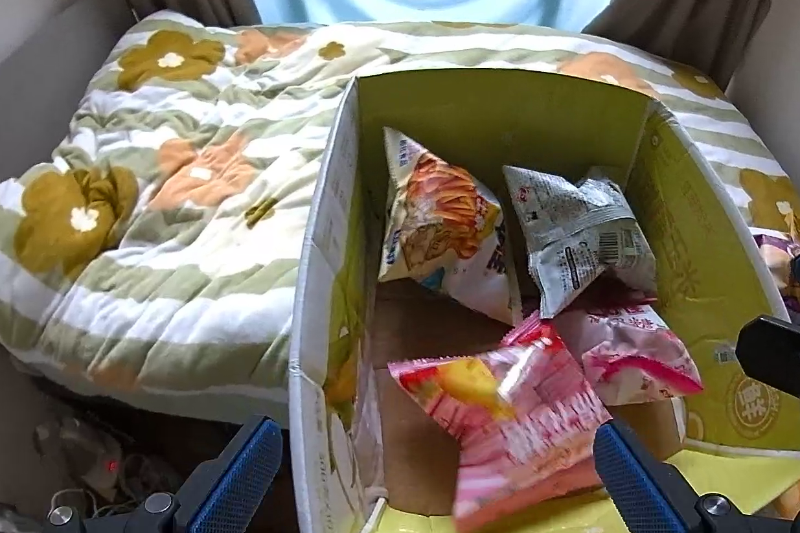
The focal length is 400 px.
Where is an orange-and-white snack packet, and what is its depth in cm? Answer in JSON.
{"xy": [433, 226], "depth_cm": 24.9}
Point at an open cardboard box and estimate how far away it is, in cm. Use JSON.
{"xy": [490, 109], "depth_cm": 28.5}
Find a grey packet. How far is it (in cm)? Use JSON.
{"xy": [587, 232], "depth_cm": 25.7}
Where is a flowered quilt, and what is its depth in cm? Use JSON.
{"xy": [148, 206], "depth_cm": 59.3}
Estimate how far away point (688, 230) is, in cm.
25.1
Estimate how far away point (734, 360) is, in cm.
20.6
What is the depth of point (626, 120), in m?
0.285
